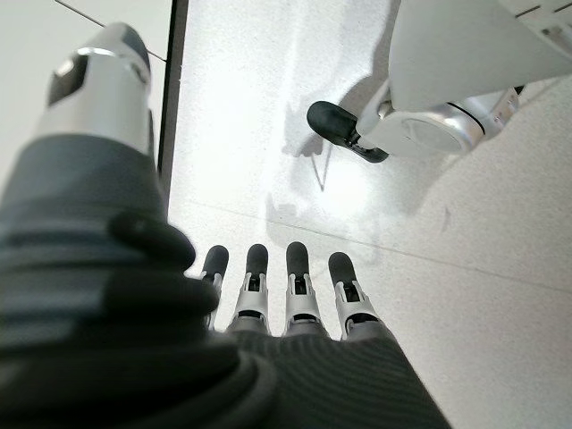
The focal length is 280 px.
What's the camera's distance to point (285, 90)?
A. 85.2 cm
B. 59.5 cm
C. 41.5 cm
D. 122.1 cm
B
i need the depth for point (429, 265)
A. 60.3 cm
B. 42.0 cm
A
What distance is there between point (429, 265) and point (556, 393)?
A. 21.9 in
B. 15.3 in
B
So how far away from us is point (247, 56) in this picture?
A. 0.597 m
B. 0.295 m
A
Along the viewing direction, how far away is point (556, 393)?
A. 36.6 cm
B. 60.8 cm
B
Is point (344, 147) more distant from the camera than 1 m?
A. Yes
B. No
B
